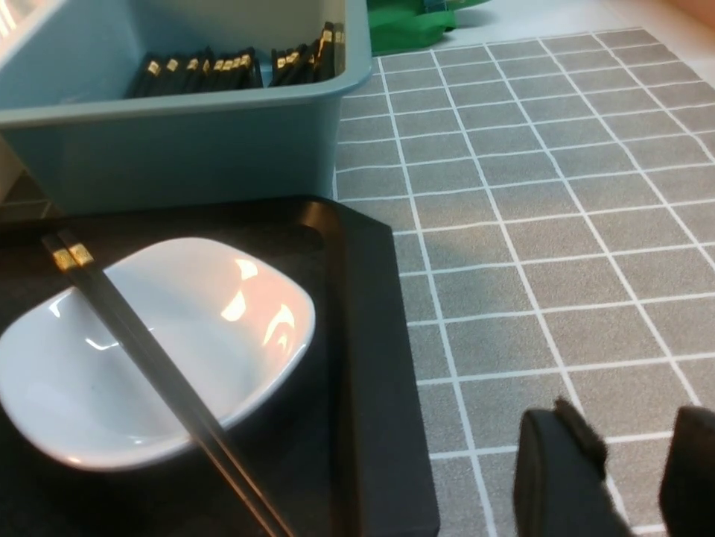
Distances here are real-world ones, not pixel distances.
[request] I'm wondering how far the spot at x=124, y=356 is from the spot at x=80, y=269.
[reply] 5 cm
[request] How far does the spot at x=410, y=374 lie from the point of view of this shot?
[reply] 27 cm
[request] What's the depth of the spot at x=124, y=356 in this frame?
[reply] 32 cm
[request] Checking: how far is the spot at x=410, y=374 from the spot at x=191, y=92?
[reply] 36 cm
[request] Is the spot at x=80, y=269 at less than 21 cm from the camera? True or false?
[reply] false
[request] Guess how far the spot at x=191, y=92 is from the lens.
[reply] 54 cm
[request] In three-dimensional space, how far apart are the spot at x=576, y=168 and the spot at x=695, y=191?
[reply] 7 cm
